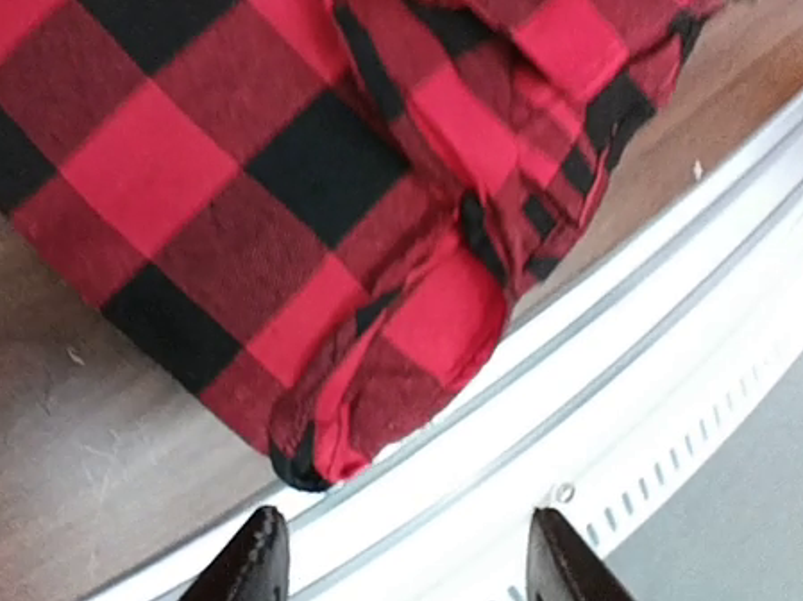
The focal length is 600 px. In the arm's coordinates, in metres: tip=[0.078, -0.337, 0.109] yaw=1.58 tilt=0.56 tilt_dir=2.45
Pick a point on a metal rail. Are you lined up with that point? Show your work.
Metal rail: at (655, 317)
Going straight down, the gripper lands at: (306, 407)
Error right in the image ~ 0.157 m
Error up in the image ~ 0.012 m
Image right, in the arm's axes = (cos(yaw), sin(yaw)) = (cos(1.58), sin(1.58)) = (-0.009, 1.000)
Image up, in the arm's axes = (-sin(yaw), cos(yaw)) = (-1.000, -0.009)
Move = error right * image right + error up * image up = 0.157 * (-0.009, 1.000) + 0.012 * (-1.000, -0.009) = (-0.013, 0.157) m
New position = tip + move = (0.078, -0.337) + (-0.013, 0.157) = (0.065, -0.180) m
Distance to move = sqrt((-0.013)**2 + 0.157**2) = 0.158 m
Lined up (within 0.02 m)? 0.158 >= 0.02, so no
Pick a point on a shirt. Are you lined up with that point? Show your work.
Shirt: at (387, 371)
Going straight down, the gripper lands at: (306, 407)
Error right in the image ~ 0.029 m
Error up in the image ~ 0.006 m
Image right, in the arm's axes = (cos(yaw), sin(yaw)) = (cos(1.58), sin(1.58)) = (-0.009, 1.000)
Image up, in the arm's axes = (-sin(yaw), cos(yaw)) = (-1.000, -0.009)
Move = error right * image right + error up * image up = 0.029 * (-0.009, 1.000) + 0.006 * (-1.000, -0.009) = (-0.006, 0.029) m
New position = tip + move = (0.078, -0.337) + (-0.006, 0.029) = (0.072, -0.308) m
Distance to move = sqrt((-0.006)**2 + 0.029**2) = 0.030 m
Lined up (within 0.02 m)? 0.030 >= 0.02, so no
